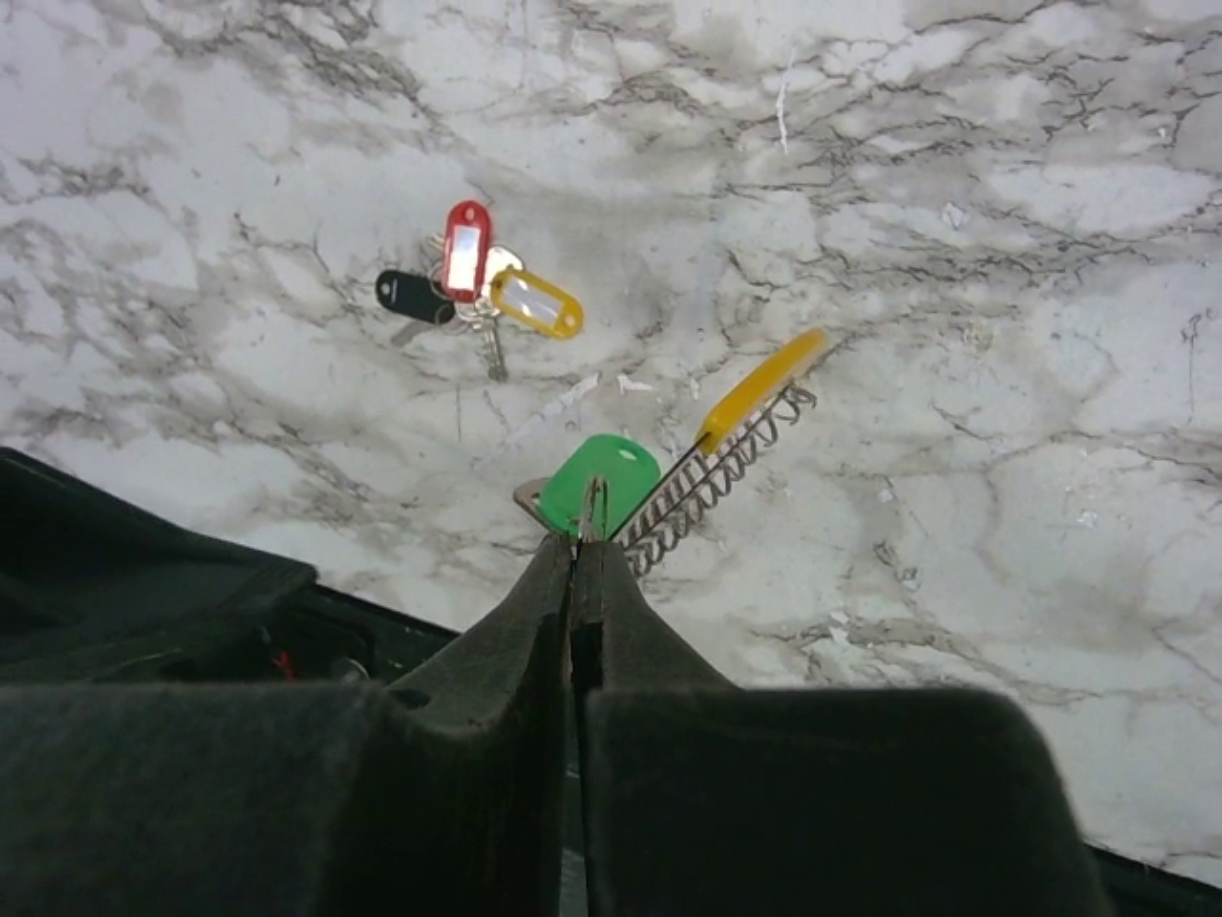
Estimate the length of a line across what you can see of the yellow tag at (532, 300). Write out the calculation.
True size ≈ 5.0 cm
Opposite edges: (492, 279), (582, 326)
Size in pixels = √((582 - 492)² + (326 - 279)²) = 102 px
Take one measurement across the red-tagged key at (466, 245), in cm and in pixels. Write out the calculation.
True size ≈ 4.8 cm
Opposite edges: (460, 300), (472, 201)
Size in pixels = √((472 - 460)² + (300 - 201)²) = 100 px
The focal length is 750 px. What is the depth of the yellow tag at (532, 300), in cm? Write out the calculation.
Distance = focal length · true size / size in pixels = 750 · 5.0 / 102 = 36.8 cm
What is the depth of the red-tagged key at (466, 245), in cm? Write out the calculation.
Distance = focal length · true size / size in pixels = 750 · 4.8 / 100 = 36.0 cm
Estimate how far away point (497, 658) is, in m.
0.087
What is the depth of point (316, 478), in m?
0.453
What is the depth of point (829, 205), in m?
0.314
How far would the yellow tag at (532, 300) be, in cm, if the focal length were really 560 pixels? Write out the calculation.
Distance = focal length · true size / size in pixels = 560 · 5.0 / 102 = 27.5 cm
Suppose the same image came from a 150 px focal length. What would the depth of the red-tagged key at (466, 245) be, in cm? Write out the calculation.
Distance = focal length · true size / size in pixels = 150 · 4.8 / 100 = 7.2 cm
